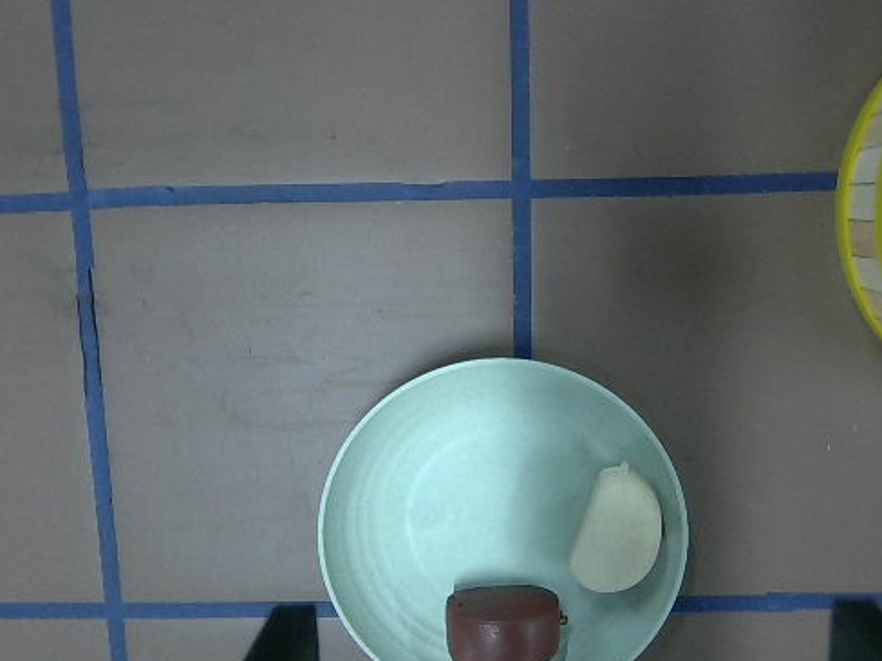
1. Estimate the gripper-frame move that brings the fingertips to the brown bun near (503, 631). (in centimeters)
left 1.3 centimeters, then down 13.4 centimeters, then forward 26.6 centimeters
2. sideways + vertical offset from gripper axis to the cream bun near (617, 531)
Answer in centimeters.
right 4.6 centimeters, then down 8.0 centimeters
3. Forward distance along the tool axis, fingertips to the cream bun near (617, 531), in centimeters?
~26.6 centimeters
